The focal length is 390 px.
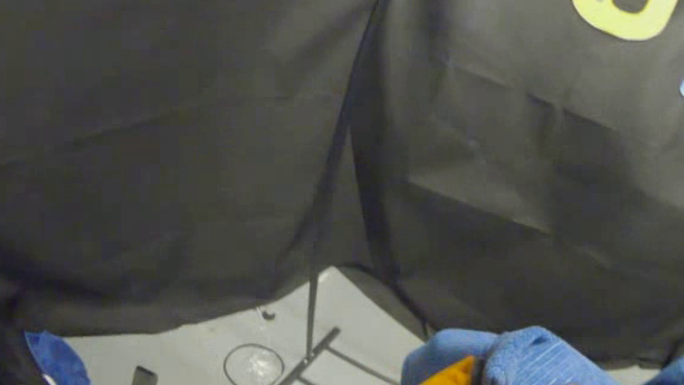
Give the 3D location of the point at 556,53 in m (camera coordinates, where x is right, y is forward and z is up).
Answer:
(0.543, 0.828, 0.425)

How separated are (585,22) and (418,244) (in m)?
0.928

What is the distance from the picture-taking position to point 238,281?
1144 millimetres

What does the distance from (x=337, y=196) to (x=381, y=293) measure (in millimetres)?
423

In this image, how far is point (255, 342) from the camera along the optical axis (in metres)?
1.061

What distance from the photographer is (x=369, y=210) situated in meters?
1.318

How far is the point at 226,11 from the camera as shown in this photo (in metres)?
0.732

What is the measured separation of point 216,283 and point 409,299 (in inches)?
25.74

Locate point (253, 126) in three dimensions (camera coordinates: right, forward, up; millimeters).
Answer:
(-235, 959, 181)

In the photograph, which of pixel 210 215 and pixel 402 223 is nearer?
pixel 210 215

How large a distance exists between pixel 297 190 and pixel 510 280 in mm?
721

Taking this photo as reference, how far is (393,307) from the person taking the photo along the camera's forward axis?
1279 mm

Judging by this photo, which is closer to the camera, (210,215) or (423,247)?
(210,215)

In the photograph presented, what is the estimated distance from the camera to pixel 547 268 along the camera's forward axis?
1.001 m

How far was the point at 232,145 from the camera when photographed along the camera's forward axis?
37.32 inches

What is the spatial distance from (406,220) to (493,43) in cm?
67.3

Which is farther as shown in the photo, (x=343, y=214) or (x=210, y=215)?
(x=343, y=214)

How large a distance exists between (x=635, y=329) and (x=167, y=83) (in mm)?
1583

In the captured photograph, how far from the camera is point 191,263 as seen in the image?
3.370 ft

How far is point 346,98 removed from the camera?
573 mm

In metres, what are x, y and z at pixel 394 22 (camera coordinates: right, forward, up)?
(0.121, 1.017, 0.563)
